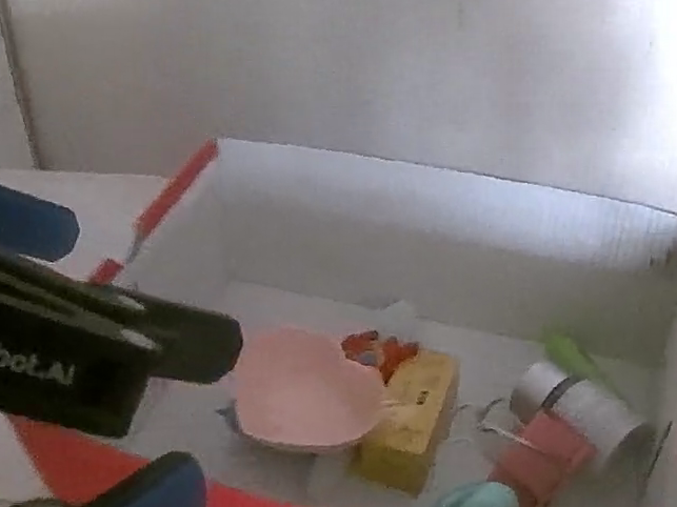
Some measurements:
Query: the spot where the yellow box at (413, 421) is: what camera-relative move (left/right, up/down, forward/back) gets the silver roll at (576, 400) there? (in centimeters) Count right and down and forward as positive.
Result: (-8.1, 1.0, -0.1)
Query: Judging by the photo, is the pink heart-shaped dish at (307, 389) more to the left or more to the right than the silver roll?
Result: left
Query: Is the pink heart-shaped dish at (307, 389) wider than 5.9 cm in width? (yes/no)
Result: yes
